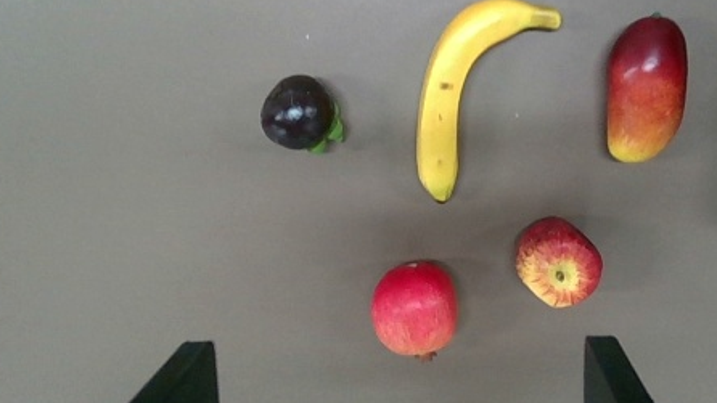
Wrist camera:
Ranked by vertical place in the image, with rank 1 nearest the top edge, which of the banana or the red apple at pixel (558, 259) has the lower-numbered rank? The banana.
Does the banana come before or after the image centre in a right-to-left scan? Before.
